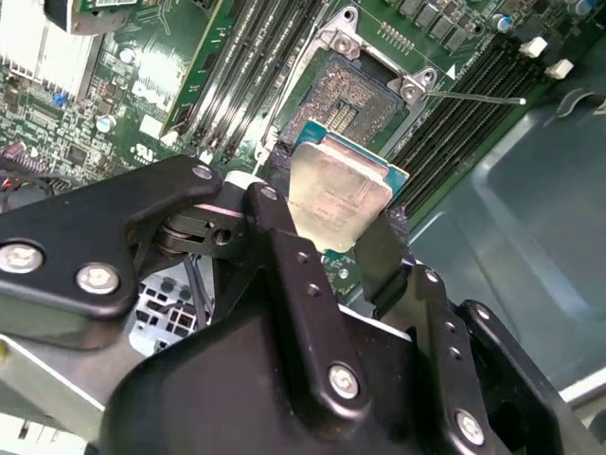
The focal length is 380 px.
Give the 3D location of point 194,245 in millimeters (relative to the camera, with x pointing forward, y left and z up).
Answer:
(102, 29, -5)

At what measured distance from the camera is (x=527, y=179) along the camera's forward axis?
0.203 m

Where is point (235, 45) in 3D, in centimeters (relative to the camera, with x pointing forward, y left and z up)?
(20.2, 3.6, 9.7)

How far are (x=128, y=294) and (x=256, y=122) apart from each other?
181mm

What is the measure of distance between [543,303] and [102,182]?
0.563ft

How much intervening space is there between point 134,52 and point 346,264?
198 mm

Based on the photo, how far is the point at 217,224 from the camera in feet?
0.334

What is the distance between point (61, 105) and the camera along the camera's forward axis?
226 millimetres

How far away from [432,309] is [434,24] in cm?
16.3

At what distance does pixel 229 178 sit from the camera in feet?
0.392

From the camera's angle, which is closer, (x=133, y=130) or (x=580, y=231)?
(x=580, y=231)

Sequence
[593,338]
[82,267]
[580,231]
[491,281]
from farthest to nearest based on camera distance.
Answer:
[491,281], [580,231], [593,338], [82,267]

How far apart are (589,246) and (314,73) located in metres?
0.157

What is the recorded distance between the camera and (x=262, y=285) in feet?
0.285

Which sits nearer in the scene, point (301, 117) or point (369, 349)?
point (369, 349)

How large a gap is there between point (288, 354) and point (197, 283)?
0.653ft

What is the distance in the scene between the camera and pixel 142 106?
226 mm

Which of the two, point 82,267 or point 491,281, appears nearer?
point 82,267

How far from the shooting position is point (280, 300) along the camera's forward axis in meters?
0.075

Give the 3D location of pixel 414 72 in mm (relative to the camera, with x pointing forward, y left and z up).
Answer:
(210, -63, 86)

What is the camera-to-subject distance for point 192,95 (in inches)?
8.09

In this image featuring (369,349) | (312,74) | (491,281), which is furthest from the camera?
(312,74)

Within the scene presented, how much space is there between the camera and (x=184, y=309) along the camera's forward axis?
30.8 centimetres
